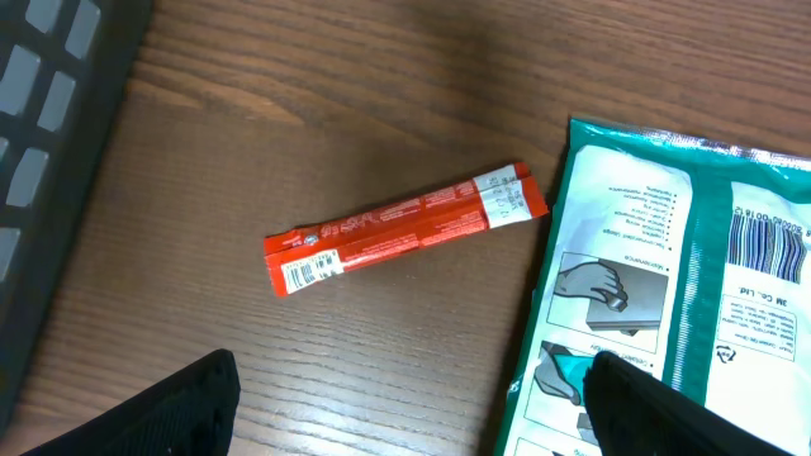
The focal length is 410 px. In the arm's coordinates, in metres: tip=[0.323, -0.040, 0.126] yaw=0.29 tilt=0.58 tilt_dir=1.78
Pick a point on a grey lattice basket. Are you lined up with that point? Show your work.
Grey lattice basket: pixel (37, 88)
Going straight down, the gripper lands at: (393, 318)
Error right in the image ~ -0.153 m
Error up in the image ~ 0.101 m
Image right, in the arm's axes = (cos(yaw), sin(yaw)) = (cos(0.29), sin(0.29)) = (0.958, 0.286)
Image up, in the arm's axes = (-sin(yaw), cos(yaw)) = (-0.286, 0.958)
Move = error right * image right + error up * image up = -0.153 * (0.958, 0.286) + 0.101 * (-0.286, 0.958) = (-0.175, 0.053) m
New position = tip + move = (0.323, -0.040) + (-0.175, 0.053) = (0.148, 0.013) m
Length of the move = sqrt((-0.175)**2 + 0.053**2) = 0.183 m
Lined up (within 0.02 m)? 0.183 >= 0.02, so no
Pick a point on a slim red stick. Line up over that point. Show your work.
Slim red stick: pixel (406, 228)
Going straight down, the gripper lands at: (393, 318)
Error right in the image ~ 0.005 m
Error up in the image ~ 0.050 m
Image right, in the arm's axes = (cos(yaw), sin(yaw)) = (cos(0.29), sin(0.29)) = (0.958, 0.286)
Image up, in the arm's axes = (-sin(yaw), cos(yaw)) = (-0.286, 0.958)
Move = error right * image right + error up * image up = 0.005 * (0.958, 0.286) + 0.050 * (-0.286, 0.958) = (-0.010, 0.049) m
New position = tip + move = (0.323, -0.040) + (-0.010, 0.049) = (0.313, 0.009) m
Length of the move = sqrt((-0.010)**2 + 0.049**2) = 0.050 m
Lined up before the move (within 0.02 m)? 0.050 >= 0.02, so no
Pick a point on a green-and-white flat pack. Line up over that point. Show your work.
Green-and-white flat pack: pixel (670, 291)
Going straight down, the gripper lands at: (393, 318)
Error right in the image ~ 0.133 m
Error up in the image ~ 0.017 m
Image right, in the arm's axes = (cos(yaw), sin(yaw)) = (cos(0.29), sin(0.29)) = (0.958, 0.286)
Image up, in the arm's axes = (-sin(yaw), cos(yaw)) = (-0.286, 0.958)
Move = error right * image right + error up * image up = 0.133 * (0.958, 0.286) + 0.017 * (-0.286, 0.958) = (0.123, 0.054) m
New position = tip + move = (0.323, -0.040) + (0.123, 0.054) = (0.446, 0.014) m
Length of the move = sqrt(0.123**2 + 0.054**2) = 0.134 m
Lined up before the move (within 0.02 m)? 0.134 >= 0.02, so no
